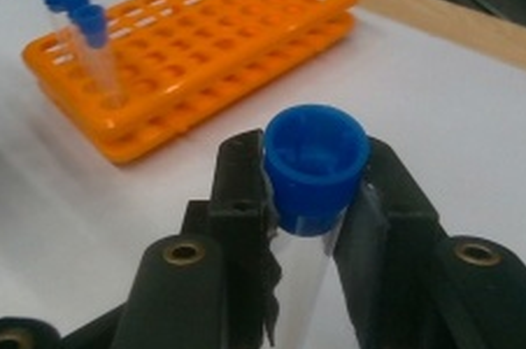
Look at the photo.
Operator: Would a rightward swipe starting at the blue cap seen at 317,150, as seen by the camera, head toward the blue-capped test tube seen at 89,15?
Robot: no
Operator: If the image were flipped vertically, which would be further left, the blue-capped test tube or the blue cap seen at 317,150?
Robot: the blue-capped test tube
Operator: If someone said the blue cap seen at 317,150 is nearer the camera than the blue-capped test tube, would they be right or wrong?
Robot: right
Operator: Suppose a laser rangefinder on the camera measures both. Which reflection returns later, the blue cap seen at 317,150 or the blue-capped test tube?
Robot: the blue-capped test tube
